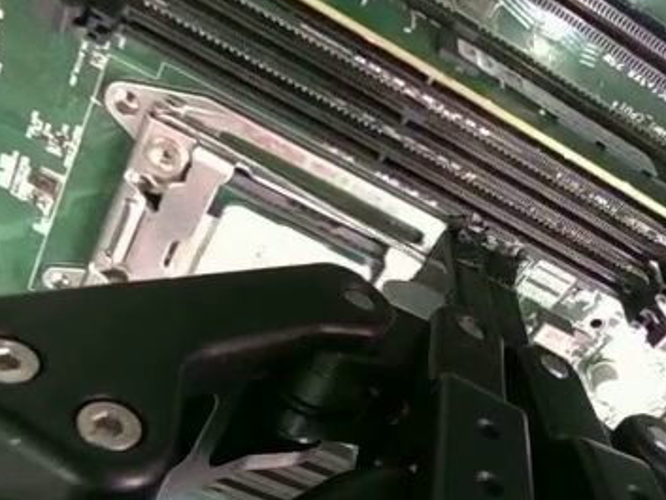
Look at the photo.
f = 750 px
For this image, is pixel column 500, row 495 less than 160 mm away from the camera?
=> yes
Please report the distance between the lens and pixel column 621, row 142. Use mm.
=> I'd estimate 150 mm.
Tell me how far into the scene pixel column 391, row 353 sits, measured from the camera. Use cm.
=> Around 11.4 cm.
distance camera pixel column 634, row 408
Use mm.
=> Pixel column 634, row 408 sits about 204 mm away.
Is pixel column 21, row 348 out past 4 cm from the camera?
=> yes
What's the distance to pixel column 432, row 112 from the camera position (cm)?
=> Pixel column 432, row 112 sits about 16.4 cm away.
